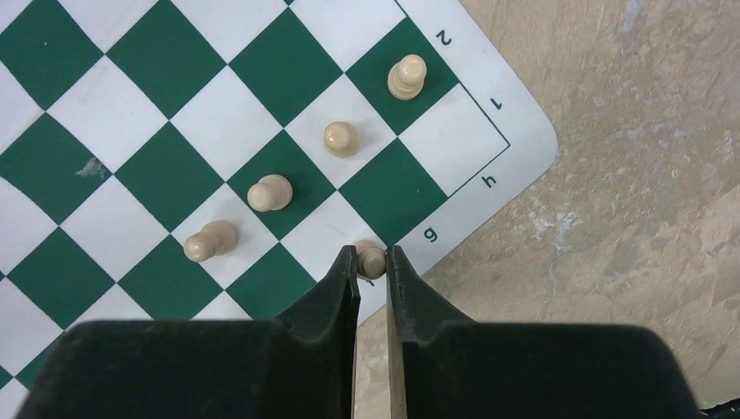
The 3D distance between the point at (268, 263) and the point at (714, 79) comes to 22.5cm.
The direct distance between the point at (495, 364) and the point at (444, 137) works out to 15.1cm.
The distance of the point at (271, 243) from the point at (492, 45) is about 13.5cm.
